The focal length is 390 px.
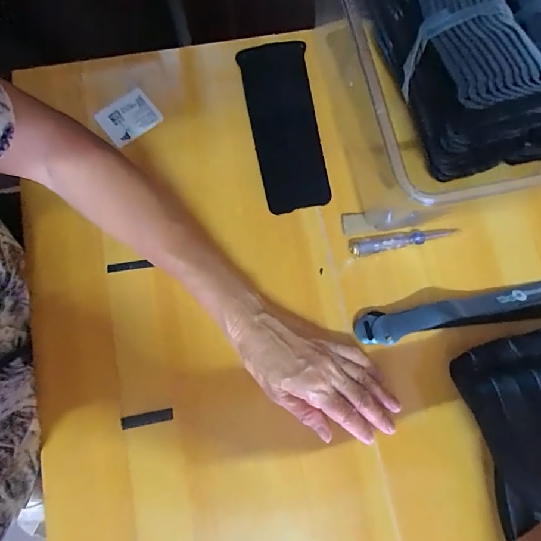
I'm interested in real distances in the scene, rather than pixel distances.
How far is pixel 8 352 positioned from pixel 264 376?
0.229 metres

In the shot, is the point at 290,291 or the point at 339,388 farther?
the point at 290,291

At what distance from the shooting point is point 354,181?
0.414 metres

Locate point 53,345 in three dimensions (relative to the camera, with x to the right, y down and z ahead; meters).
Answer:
(-0.208, 0.072, 0.374)

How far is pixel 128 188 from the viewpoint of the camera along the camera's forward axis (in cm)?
31.9

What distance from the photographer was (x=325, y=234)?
0.402 metres

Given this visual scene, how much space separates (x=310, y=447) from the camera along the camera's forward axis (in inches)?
13.95

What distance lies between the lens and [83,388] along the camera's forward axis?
363 millimetres

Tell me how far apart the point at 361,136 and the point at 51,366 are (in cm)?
38.9

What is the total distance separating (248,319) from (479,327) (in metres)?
0.235

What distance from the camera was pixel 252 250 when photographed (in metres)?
0.392

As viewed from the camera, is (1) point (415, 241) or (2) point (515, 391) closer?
(2) point (515, 391)

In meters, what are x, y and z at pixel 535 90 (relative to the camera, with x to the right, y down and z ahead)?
(0.197, -0.134, 0.290)

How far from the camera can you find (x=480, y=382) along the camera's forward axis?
32.8 centimetres

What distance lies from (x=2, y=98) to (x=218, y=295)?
20.8cm

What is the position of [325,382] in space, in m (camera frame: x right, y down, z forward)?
(0.046, 0.093, 0.325)

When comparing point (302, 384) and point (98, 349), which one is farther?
point (98, 349)

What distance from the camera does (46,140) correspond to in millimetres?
298

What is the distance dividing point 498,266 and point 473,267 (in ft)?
0.091

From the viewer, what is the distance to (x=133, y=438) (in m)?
0.355

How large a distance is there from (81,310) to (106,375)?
0.229ft
